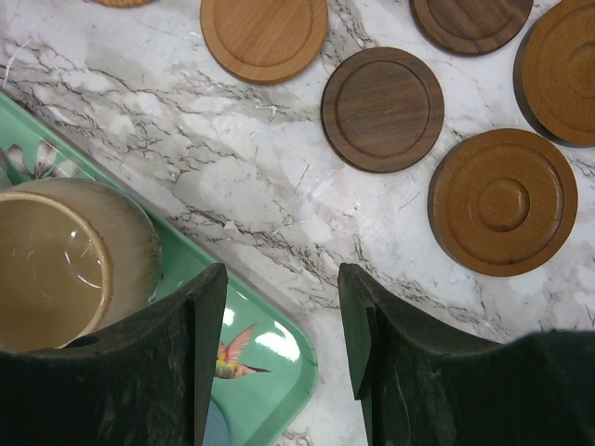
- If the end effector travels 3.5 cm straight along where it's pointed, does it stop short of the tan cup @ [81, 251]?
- yes
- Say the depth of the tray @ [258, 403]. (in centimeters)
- 28.3 cm
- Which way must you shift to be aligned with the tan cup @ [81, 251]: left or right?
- left
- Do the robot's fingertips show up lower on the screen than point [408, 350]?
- no
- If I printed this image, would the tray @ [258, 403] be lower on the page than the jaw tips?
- yes
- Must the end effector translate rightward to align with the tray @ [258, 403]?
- no
